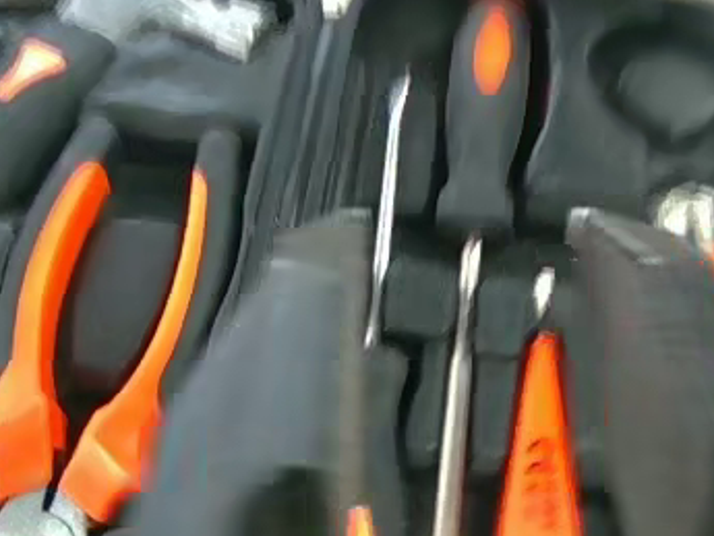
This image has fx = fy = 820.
1. what depth is the surface at (81,301) at
A) 4.4 cm
B) 19.3 cm
C) 9.2 cm
B) 19.3 cm
2. i need the depth for the surface at (532,487)
A) 18.1 cm
B) 9.9 cm
C) 5.5 cm
A) 18.1 cm
3. What distance is the surface at (671,143) from the camera at?
A) 46.7 cm
B) 22.5 cm
B) 22.5 cm
4. Any idea how far the surface at (532,487) is from the surface at (671,143)?
A) 10.6 cm
B) 5.2 cm
C) 21.8 cm
D) 2.5 cm
A) 10.6 cm
5. depth of the surface at (503,288)
A) 19.8 cm
B) 36.5 cm
A) 19.8 cm
6. How far off is the surface at (512,226) from whoever took this picture?
A) 20.7 cm
B) 12.4 cm
C) 57.9 cm
D) 34.6 cm
A) 20.7 cm
7. The surface at (390,54) vs the surface at (234,282): how much deeper into the scene is the first?
A) 8.5 cm
B) 0.8 cm
C) 3.9 cm
D) 1.8 cm
C) 3.9 cm
